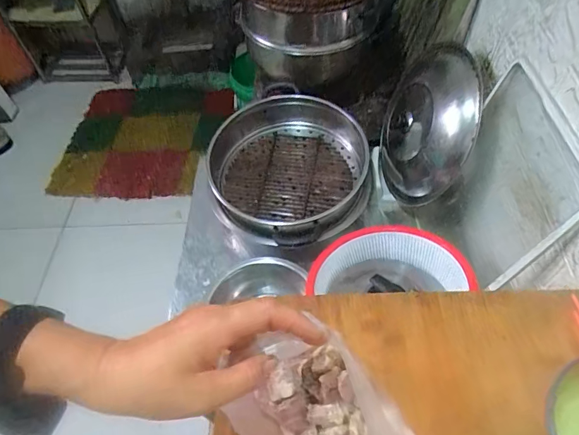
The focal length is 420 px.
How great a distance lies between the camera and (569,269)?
551mm

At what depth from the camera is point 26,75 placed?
154.5cm

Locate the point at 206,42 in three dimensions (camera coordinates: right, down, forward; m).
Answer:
(-0.321, -0.676, 1.633)

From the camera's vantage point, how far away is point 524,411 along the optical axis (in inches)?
15.76

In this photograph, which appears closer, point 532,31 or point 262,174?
point 532,31

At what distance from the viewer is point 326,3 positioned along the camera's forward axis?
86.3cm

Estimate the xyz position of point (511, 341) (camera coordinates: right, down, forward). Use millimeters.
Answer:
(228, 127, 436)

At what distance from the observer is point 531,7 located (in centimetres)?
63.6

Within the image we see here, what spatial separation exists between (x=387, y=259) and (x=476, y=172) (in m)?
0.223

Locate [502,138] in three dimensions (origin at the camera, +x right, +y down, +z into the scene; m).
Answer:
(0.355, -0.131, 0.707)

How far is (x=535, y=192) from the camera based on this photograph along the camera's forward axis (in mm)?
617

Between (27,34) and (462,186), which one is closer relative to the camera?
(462,186)

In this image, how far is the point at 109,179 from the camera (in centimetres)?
160.4

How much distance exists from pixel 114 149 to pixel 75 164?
0.163m

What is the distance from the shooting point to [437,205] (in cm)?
84.2

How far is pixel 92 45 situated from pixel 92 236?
776 millimetres

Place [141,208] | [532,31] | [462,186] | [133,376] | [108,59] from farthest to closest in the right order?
[108,59] > [141,208] > [462,186] > [532,31] > [133,376]

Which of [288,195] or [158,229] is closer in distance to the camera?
[288,195]

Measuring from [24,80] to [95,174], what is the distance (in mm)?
431

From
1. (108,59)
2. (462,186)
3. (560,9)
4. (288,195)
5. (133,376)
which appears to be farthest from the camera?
(108,59)

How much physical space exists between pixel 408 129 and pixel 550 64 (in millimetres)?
308

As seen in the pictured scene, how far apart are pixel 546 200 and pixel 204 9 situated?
1.189 meters

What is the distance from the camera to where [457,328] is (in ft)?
1.469
